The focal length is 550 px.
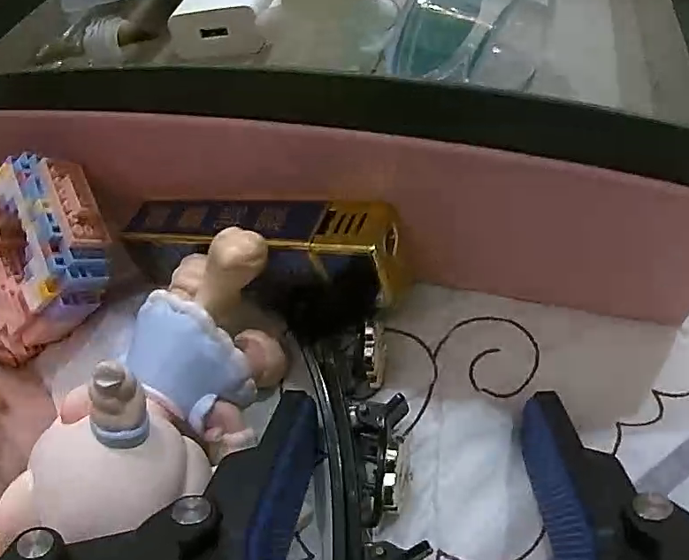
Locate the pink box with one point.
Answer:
[338,187]

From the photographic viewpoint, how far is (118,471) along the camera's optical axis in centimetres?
9.1

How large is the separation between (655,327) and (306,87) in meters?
0.102

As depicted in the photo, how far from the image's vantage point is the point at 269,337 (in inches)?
4.99

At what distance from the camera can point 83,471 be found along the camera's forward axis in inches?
3.49

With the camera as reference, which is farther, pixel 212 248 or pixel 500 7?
pixel 500 7

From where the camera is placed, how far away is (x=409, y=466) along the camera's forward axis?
0.113 m

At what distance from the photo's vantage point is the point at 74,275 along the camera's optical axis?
132 mm

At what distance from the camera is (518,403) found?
117 millimetres

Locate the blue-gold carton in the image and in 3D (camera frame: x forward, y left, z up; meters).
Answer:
(263, 223), at (0.125, 0.019, 0.013)

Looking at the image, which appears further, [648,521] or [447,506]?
[447,506]

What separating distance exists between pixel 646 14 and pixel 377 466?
0.657ft

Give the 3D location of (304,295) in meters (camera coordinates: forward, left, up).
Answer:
(0.127, 0.009, -0.003)

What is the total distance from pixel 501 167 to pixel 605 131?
2.2 cm

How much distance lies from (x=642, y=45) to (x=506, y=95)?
0.454ft

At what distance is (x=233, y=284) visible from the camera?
119 mm

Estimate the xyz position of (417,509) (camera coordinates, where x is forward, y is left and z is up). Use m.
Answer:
(0.107, -0.014, -0.048)

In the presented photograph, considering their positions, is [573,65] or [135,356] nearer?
[135,356]

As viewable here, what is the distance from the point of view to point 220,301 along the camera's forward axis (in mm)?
121
